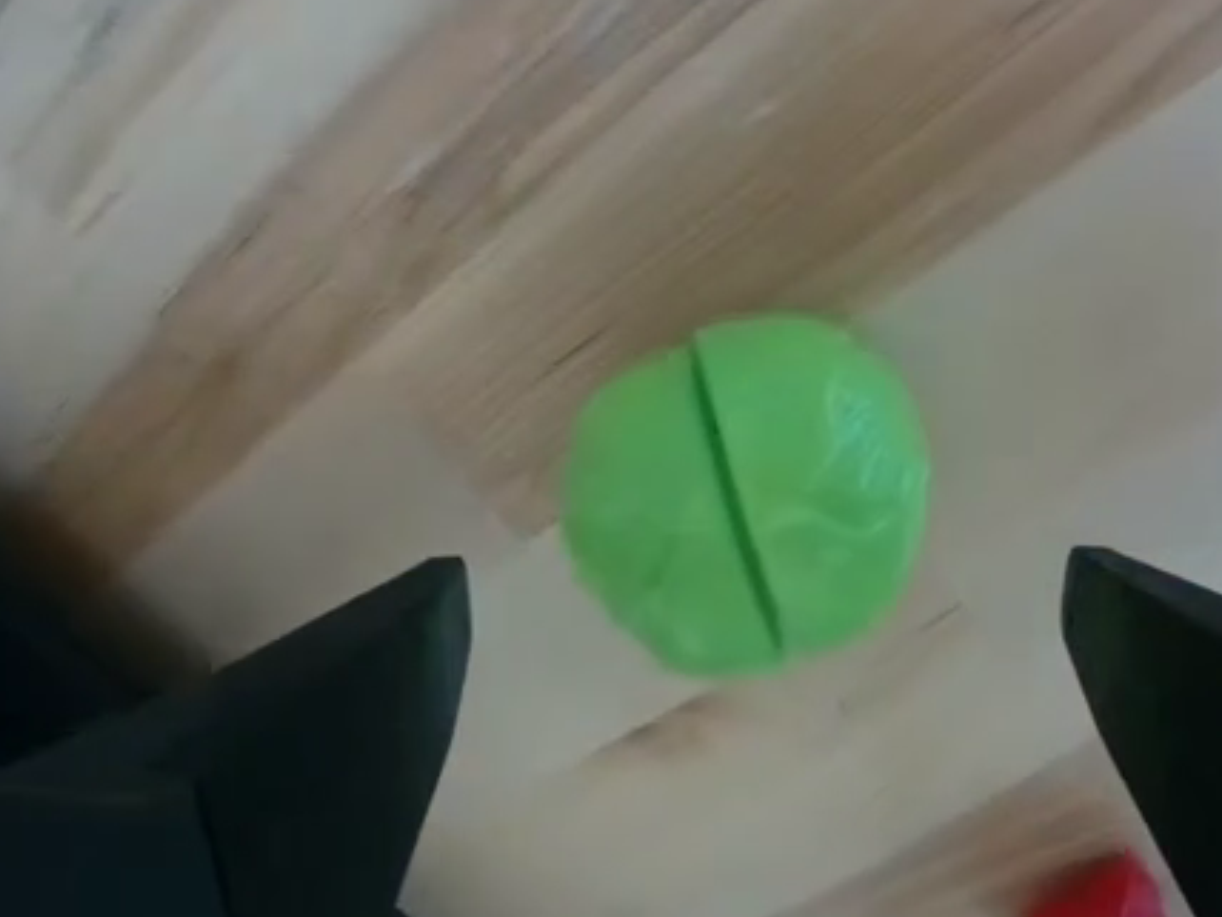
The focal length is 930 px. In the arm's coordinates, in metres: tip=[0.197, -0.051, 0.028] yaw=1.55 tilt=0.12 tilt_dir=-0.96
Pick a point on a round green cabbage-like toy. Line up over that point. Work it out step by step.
Round green cabbage-like toy: at (746, 461)
Spot straight below the gripper: (763, 559)
Offset right in the image ≈ -0.002 m
Offset up in the image ≈ 0.012 m
Image right, in the arm's axes = (cos(yaw), sin(yaw)) = (cos(1.55), sin(1.55)) = (0.021, 1.000)
Image up, in the arm's axes = (-sin(yaw), cos(yaw)) = (-1.000, 0.021)
Move = offset right × image right + offset up × image up = -0.002 × (0.021, 1.000) + 0.012 × (-1.000, 0.021) = (-0.012, -0.002) m
Goal = tip + move = (0.197, -0.051) + (-0.012, -0.002) = (0.185, -0.053) m
Length of the move = √((-0.012)² + (-0.002)²) = 0.012 m
Lined up already (within 0.02 m)? 0.012 < 0.02, so yes
